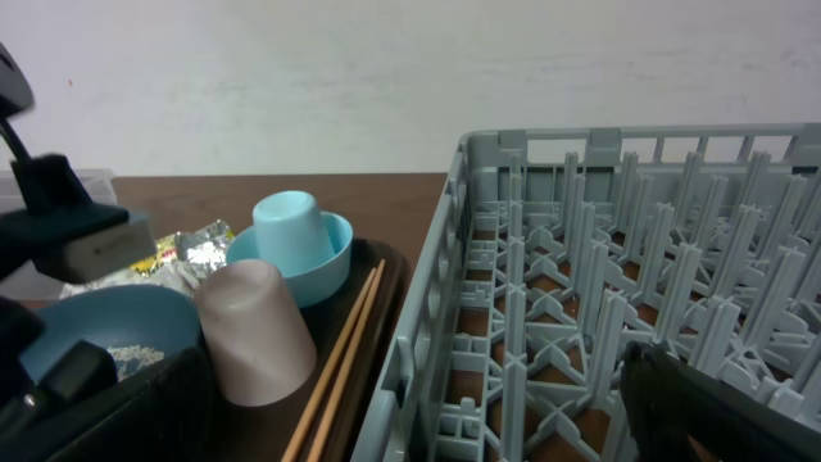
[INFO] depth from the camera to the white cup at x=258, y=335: 27 cm
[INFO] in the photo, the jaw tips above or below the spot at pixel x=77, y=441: above
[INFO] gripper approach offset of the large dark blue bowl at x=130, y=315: 21 cm
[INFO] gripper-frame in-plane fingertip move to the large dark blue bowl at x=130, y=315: left: 23 cm, down: 13 cm
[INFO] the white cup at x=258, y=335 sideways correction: left: 10 cm
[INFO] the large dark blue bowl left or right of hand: left
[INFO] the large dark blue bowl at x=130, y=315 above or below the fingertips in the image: above
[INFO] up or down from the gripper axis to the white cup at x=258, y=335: down
